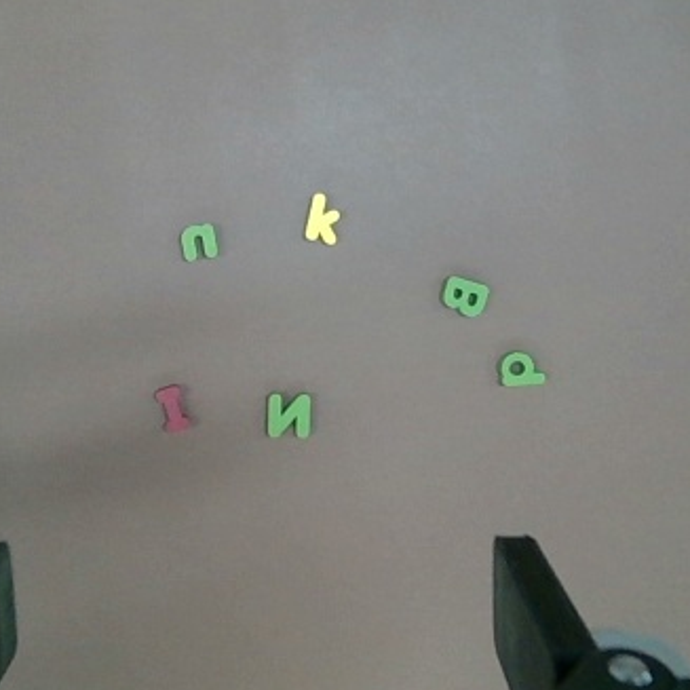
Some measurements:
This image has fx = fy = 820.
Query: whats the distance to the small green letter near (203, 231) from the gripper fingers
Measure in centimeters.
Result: Roughly 42.4 cm
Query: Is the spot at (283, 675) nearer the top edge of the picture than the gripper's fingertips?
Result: No
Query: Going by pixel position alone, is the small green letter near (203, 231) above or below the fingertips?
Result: Above
